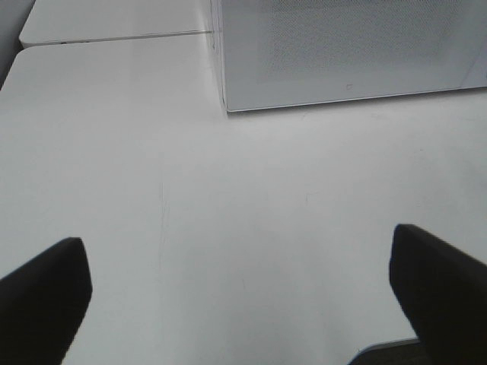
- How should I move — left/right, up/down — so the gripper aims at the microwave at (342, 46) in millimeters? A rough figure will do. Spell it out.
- Right by one hundred twenty-five millimetres, up by forty-six millimetres.
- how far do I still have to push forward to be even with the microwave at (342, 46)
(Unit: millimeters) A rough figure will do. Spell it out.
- Three hundred sixty-nine millimetres.
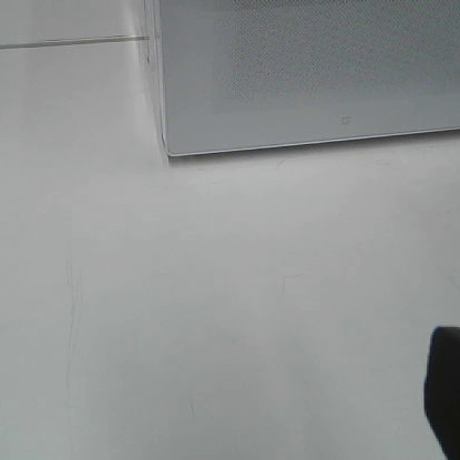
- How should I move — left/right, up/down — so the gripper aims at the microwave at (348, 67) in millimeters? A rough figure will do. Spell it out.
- Right by one hundred twenty-five millimetres, up by forty-five millimetres.
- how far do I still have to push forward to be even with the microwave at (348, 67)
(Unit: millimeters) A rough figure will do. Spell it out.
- Three hundred ninety-eight millimetres.
